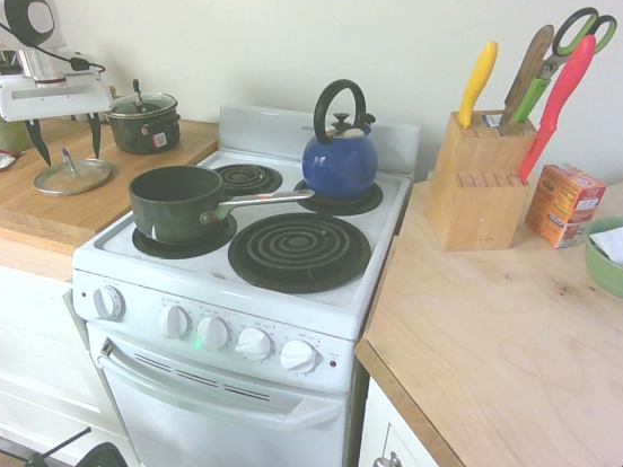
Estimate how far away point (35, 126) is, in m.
0.845
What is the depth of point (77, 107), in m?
0.848
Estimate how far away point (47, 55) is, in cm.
77.4
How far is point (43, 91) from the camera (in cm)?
82.0
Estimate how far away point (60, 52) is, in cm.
78.9
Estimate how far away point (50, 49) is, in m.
0.773
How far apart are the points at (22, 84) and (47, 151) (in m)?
0.131
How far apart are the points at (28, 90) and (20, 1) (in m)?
0.185
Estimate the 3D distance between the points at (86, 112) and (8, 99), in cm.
12.9
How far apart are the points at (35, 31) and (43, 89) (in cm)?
14.7
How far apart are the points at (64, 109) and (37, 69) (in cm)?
8.5
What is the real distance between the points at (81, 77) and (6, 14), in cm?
17.1
